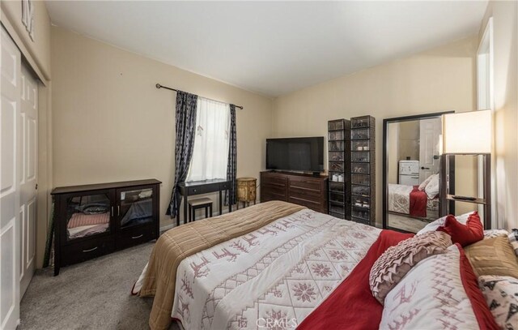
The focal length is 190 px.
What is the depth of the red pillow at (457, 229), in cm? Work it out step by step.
Endpoints: (437, 229), (483, 229)
Real span ≈ 26.1 cm
Apparent span = 483 − 437 = 46 px
Depth = focal length × real span ÷ apparent span = 190 × 26.1 ÷ 46 = 107.8 cm
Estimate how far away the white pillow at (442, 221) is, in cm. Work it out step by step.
Endpoints: (416, 234), (475, 212)
Real span ≈ 41.1 cm
Apparent span = √((475 − 416)² + (234 − 212)²) = 63 px
Depth = focal length × real span ÷ apparent span = 190 × 41.1 ÷ 63 = 124.0 cm
